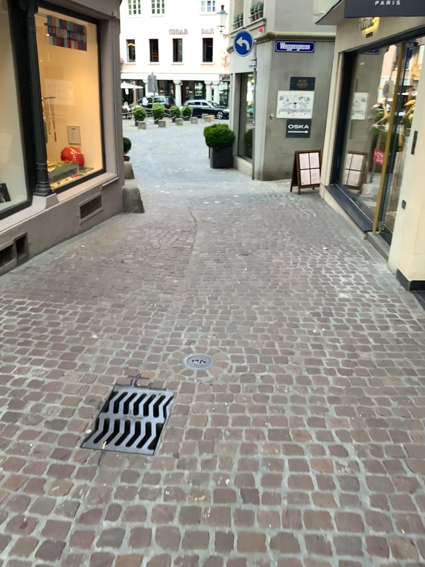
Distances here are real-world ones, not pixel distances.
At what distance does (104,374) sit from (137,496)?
3.42ft

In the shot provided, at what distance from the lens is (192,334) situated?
3.46m

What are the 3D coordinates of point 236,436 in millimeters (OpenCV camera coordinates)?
(125, 788, 2354)

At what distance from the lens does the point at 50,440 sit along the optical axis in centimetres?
230

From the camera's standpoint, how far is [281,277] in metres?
4.68

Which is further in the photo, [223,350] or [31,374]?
[223,350]

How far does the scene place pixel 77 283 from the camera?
14.3 feet

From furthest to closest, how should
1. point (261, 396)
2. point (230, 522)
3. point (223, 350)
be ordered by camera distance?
point (223, 350) → point (261, 396) → point (230, 522)

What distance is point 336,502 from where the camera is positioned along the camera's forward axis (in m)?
1.93

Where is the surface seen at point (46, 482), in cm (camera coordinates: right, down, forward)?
(-71, 88, 203)

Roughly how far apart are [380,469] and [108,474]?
47.7 inches

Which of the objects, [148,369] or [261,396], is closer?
[261,396]

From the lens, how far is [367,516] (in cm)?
187

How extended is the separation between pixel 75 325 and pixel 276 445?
1857 mm

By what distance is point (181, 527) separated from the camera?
1.83m

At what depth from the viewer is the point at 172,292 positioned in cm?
425

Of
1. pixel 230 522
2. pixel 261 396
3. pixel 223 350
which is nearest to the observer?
pixel 230 522

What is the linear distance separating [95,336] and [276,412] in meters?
1.46

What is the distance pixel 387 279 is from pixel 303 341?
5.63 ft

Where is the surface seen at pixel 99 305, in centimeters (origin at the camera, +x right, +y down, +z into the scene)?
(-92, 23, 389)

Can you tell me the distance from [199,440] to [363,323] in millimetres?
1853

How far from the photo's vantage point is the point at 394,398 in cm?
265
